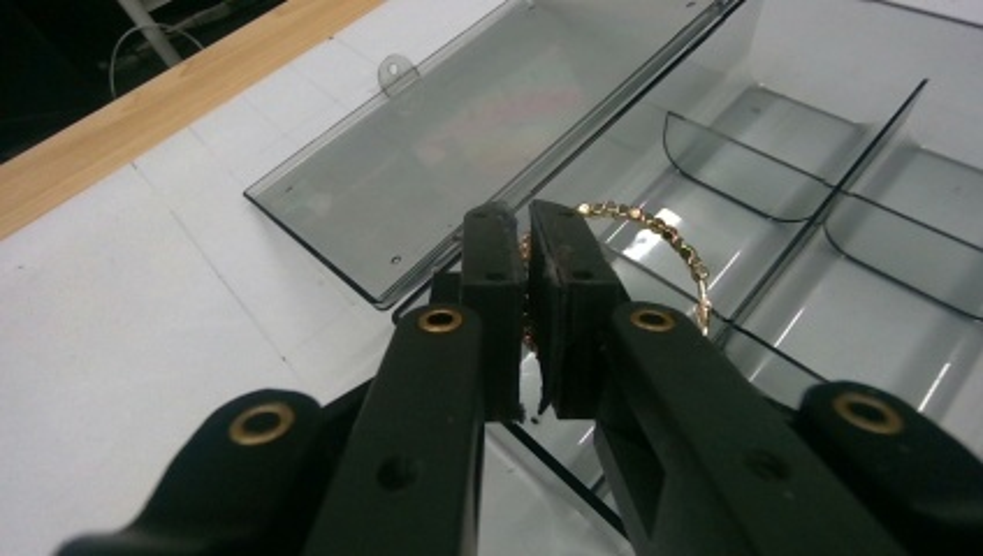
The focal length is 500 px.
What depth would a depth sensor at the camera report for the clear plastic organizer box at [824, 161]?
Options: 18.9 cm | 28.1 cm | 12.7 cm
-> 18.9 cm
